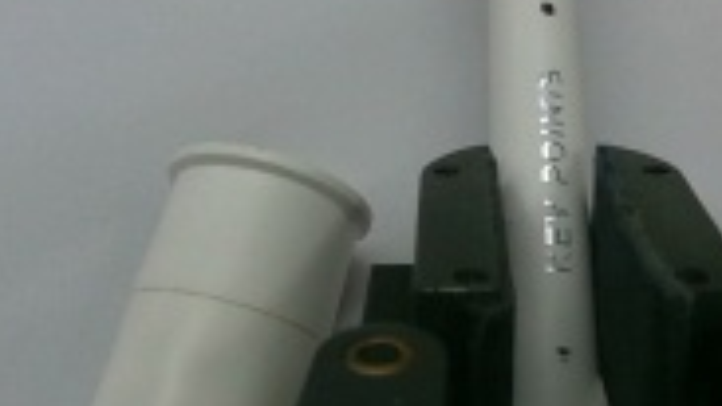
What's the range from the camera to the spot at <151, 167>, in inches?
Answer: 5.4
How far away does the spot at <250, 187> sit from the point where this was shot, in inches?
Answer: 4.1
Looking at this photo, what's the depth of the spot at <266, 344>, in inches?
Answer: 4.0
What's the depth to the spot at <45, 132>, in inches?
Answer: 5.6
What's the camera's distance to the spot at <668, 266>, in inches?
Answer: 2.8
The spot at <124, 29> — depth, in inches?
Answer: 5.9
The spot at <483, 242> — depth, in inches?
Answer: 3.0
